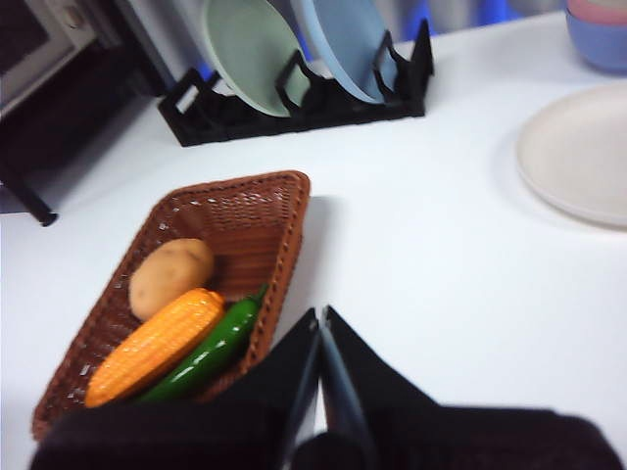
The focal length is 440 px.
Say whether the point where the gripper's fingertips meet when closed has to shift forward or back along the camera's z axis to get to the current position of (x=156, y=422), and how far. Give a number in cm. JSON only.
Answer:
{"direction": "back", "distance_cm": 6.8}

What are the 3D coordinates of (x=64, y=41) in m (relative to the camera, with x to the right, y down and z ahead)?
(-0.447, -0.335, 0.770)

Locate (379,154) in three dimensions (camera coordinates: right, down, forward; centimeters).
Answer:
(7.3, -10.0, 55.7)

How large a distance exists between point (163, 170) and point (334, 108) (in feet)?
0.940

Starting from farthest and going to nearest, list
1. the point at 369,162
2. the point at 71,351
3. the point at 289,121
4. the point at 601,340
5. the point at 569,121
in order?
the point at 289,121 → the point at 369,162 → the point at 569,121 → the point at 71,351 → the point at 601,340

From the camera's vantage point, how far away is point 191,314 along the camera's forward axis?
1.249 ft

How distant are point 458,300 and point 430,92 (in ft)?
1.144

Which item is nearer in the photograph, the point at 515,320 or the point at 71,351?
the point at 515,320

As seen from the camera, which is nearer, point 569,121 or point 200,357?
point 200,357

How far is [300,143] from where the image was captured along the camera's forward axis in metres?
0.632

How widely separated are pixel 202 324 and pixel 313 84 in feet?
1.446

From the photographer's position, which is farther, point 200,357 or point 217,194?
point 217,194

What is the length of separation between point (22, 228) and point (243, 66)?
44.2cm

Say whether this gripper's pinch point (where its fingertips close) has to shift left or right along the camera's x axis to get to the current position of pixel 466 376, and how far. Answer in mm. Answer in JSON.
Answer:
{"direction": "right", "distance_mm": 109}

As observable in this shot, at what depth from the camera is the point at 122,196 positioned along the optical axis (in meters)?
0.680

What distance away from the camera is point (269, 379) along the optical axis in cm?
8.7

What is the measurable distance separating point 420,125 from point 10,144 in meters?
0.586

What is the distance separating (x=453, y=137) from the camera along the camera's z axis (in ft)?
1.755

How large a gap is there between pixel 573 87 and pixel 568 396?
38.3cm

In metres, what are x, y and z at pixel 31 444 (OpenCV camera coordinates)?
(-0.270, 0.196, 0.410)

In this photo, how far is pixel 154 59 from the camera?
0.873 metres

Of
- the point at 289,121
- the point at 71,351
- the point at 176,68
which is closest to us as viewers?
the point at 71,351

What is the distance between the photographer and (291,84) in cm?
67.1

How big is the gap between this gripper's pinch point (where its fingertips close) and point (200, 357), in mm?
273

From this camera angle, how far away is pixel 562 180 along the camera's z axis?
1.406 ft

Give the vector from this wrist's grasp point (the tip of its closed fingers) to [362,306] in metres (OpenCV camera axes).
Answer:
(0.037, 0.038, 0.282)

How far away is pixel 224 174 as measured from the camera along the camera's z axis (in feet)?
2.079
